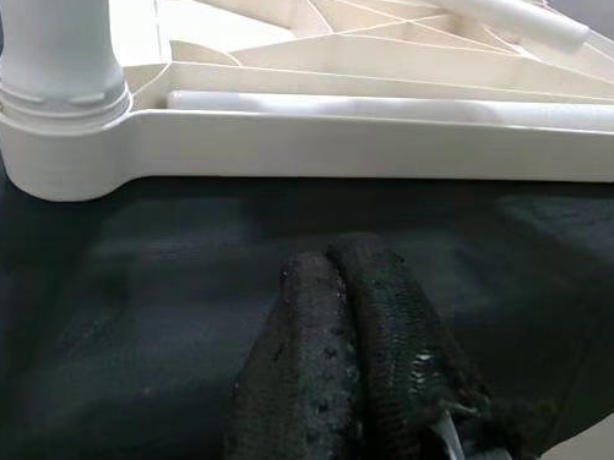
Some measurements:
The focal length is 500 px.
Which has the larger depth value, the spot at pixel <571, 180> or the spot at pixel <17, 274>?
The spot at pixel <571, 180>

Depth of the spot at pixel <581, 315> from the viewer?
9.5in

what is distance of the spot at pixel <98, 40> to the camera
6.7in

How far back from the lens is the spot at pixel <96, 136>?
7.5in

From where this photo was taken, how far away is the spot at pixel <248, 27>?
14.4in

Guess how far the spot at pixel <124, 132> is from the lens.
7.8in

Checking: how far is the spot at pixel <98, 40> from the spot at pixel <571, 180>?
10.9in

